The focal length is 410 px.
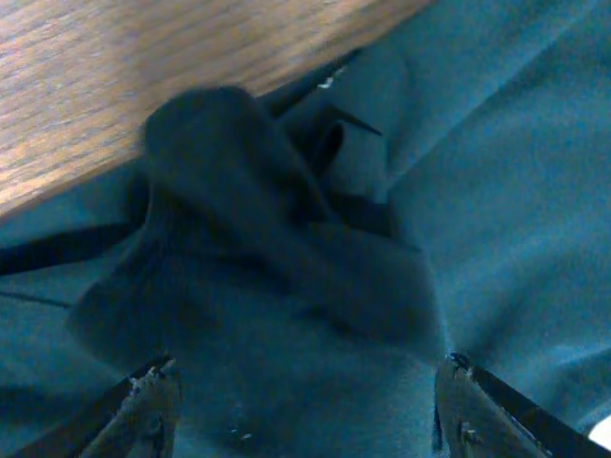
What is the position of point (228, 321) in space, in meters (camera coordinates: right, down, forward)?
(-0.026, 0.031, 0.140)

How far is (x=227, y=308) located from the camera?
0.140m

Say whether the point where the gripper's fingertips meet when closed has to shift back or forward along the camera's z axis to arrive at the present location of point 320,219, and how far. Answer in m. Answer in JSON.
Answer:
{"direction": "forward", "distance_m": 0.047}

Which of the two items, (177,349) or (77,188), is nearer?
(177,349)

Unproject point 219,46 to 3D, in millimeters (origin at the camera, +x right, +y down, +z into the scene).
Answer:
(-33, -70, 158)

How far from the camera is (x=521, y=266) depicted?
156 mm

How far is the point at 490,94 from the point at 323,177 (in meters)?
0.066

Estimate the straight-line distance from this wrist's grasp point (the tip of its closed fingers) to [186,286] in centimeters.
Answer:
6.2

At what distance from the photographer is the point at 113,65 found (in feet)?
0.517

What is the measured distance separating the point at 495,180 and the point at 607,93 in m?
0.048

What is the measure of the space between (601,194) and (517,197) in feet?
0.102

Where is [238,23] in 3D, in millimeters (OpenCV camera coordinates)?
(-25, -78, 157)

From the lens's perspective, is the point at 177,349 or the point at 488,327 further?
the point at 488,327

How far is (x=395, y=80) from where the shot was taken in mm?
144

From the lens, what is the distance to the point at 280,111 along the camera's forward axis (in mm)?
150

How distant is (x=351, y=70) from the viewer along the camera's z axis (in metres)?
0.145

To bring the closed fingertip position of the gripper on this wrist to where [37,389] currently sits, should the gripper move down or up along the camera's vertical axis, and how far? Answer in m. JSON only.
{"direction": "down", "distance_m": 0.029}

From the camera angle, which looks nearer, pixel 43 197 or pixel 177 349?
pixel 177 349

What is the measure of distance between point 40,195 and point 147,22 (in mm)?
79

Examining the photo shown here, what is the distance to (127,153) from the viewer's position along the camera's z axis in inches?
6.38

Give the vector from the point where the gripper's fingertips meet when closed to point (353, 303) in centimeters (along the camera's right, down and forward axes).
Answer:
(1.6, -0.9, 4.4)

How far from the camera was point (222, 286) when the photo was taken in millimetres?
140

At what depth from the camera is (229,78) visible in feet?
0.524

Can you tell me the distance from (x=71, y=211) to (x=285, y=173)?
3.48 inches

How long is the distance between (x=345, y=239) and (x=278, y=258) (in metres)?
0.024
